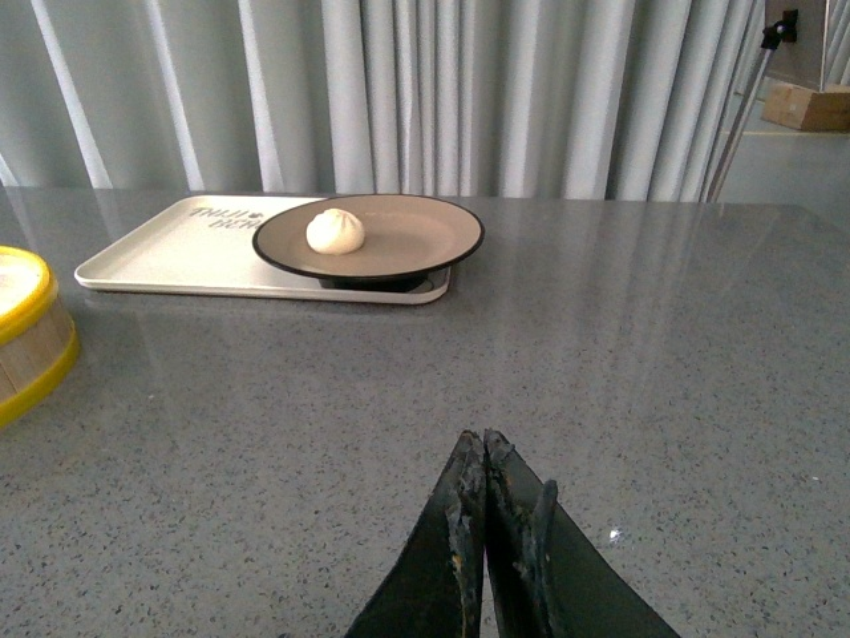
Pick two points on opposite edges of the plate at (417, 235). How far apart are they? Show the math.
Physical size ≈ 21.5 cm
Edges: (254, 244), (483, 233)
Size in the image = √((483 − 254)² + (244 − 233)²) = 229 px
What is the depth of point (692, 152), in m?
0.732
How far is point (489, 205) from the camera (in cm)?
73.8
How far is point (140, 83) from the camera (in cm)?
75.4
